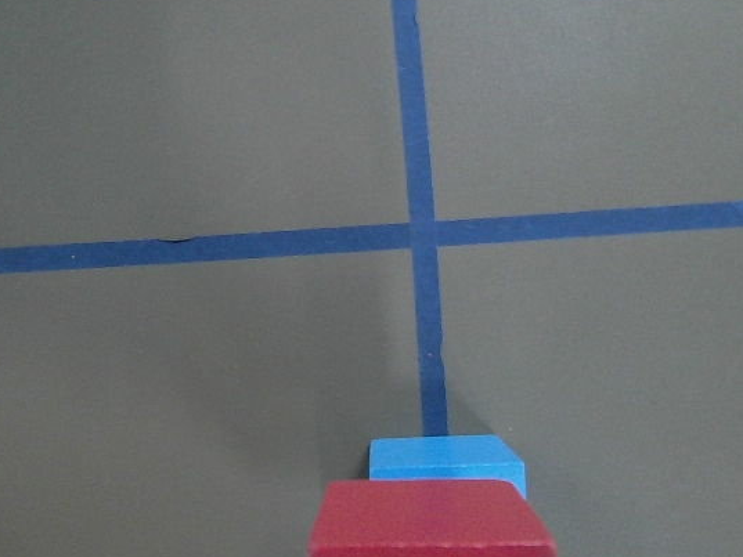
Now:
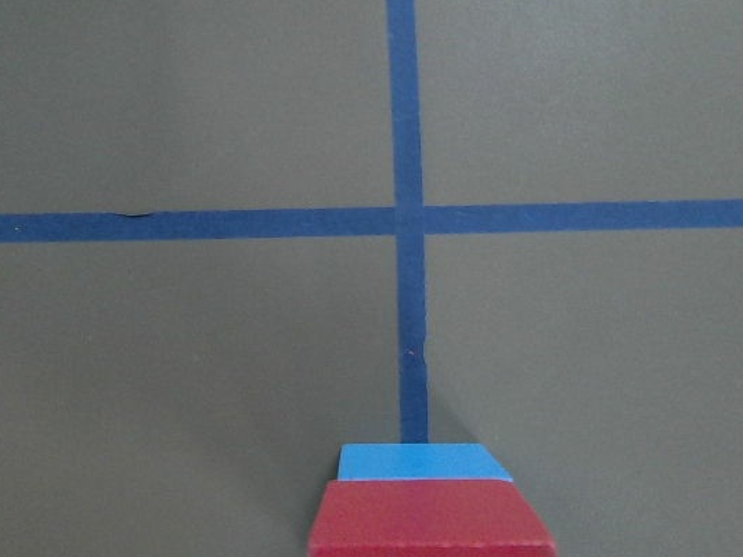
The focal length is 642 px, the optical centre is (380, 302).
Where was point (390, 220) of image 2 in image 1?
[406, 235]
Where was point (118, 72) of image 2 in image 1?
[156, 112]
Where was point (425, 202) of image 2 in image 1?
[437, 217]
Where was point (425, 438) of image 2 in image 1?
[446, 431]
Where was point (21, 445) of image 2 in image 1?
[84, 450]
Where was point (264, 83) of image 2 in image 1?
[288, 116]
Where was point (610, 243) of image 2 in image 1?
[608, 248]
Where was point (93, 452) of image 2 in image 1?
[148, 454]
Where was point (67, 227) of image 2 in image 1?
[116, 253]
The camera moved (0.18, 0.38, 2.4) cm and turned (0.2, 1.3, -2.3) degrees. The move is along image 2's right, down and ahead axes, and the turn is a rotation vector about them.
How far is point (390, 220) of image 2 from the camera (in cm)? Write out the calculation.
Match in image 1: (406, 235)
Lens distortion: small
With the camera's turn undone = (406, 235) rotated by (-0.2, -1.3, 2.3) degrees = (394, 238)
Shift in y = 238 - 220 = 18 px
Pixels from centre = 238 - 302 = -64 px
Depth = (focal length × move down - pixels from centre × move ahead) / shift = (642 × 0.38 - (-64) × 2.4) / 18 = (243.96 - (-153.6)) / 18 = 397.56 / 18 = 22.1 cm
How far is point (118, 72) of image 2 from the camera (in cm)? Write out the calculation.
Match in image 1: (156, 112)
Lens distortion: small
With the camera's turn undone = (156, 112) rotated by (-0.2, -1.3, 2.3) degrees = (148, 104)
Shift in y = 104 - 72 = 32 px
Pixels from centre = 104 - 302 = -198 px
Depth = (focal length × move down - pixels from centre × move ahead) / shift = (642 × 0.38 - (-198) × 2.4) / 32 = (243.96 - (-475.2)) / 32 = 719.16 / 32 = 22.5 cm
